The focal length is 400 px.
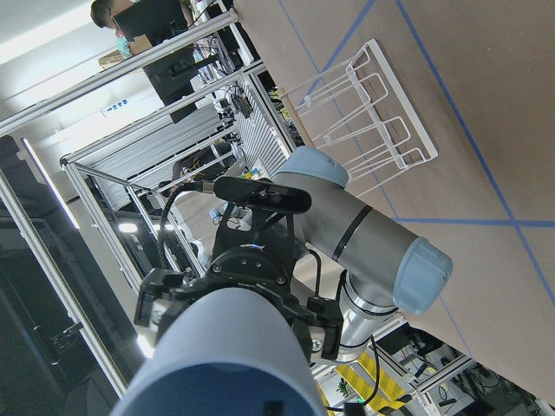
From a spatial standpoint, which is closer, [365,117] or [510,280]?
[510,280]

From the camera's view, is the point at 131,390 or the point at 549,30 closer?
the point at 131,390

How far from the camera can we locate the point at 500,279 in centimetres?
70.3

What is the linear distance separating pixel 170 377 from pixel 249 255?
0.510 feet

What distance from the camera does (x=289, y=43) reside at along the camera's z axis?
104.4 cm

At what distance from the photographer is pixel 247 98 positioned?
207.0 cm

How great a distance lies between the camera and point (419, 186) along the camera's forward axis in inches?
31.53

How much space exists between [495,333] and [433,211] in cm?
29.0

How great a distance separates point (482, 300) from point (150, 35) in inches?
76.22

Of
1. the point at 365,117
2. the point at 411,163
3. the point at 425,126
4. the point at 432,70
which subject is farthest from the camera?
the point at 365,117

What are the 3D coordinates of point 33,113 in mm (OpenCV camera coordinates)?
(-758, -288, 1237)

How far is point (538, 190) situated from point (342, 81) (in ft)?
1.58

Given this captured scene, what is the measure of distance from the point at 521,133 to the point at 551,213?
11.4cm

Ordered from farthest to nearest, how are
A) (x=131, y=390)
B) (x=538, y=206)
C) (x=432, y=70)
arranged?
(x=432, y=70) → (x=538, y=206) → (x=131, y=390)

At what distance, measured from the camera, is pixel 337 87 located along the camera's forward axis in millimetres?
911

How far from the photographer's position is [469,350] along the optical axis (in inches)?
39.47

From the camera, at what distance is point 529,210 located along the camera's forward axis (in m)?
0.55

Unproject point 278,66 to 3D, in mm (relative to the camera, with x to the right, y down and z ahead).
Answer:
(3, -428, 1220)

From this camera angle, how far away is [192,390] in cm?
19.0

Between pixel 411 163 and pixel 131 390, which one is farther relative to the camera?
pixel 411 163

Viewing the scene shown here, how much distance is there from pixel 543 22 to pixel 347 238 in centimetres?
29.3

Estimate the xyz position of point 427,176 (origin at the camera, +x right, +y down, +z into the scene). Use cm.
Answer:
(28.1, -5.7, 74.9)

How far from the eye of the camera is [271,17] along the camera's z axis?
1056mm
